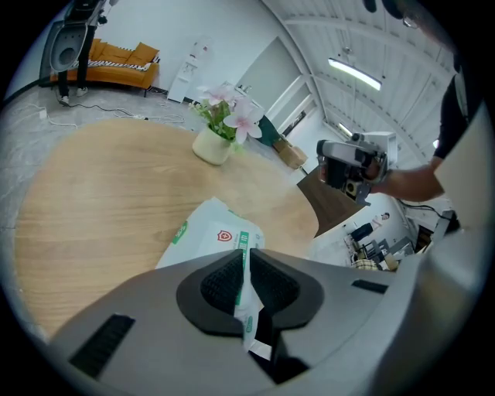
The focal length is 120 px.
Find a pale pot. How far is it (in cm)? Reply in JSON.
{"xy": [212, 147], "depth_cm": 27.0}
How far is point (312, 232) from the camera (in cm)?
42.2
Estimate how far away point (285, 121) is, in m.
3.947
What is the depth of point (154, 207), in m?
0.145
